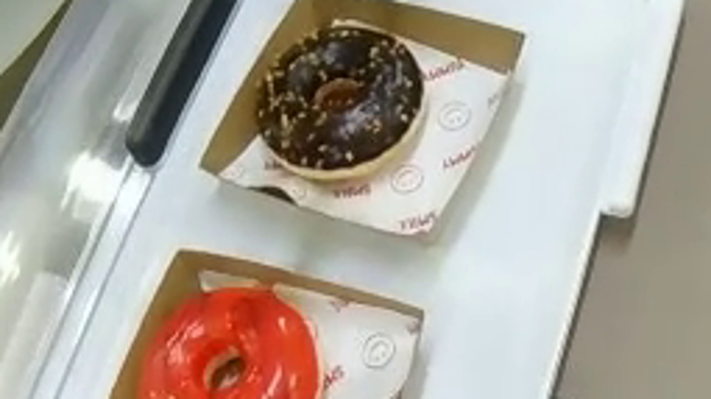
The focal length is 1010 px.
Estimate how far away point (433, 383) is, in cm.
48.0
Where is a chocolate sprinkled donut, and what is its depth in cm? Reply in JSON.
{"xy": [341, 93], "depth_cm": 53.7}
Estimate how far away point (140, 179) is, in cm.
33.6
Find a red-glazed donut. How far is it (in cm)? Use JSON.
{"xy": [230, 369], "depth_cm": 47.4}
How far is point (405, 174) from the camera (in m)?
0.526
